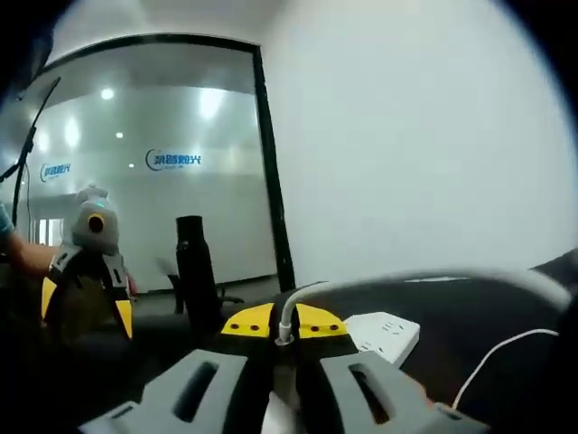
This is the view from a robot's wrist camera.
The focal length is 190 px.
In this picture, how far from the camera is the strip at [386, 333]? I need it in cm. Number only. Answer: 14.9
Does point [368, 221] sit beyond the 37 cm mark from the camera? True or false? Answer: true
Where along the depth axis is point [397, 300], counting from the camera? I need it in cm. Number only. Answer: 28.2
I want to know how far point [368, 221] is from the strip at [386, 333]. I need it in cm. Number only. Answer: 35.0
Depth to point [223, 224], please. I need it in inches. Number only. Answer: 28.1
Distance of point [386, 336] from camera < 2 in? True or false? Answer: false
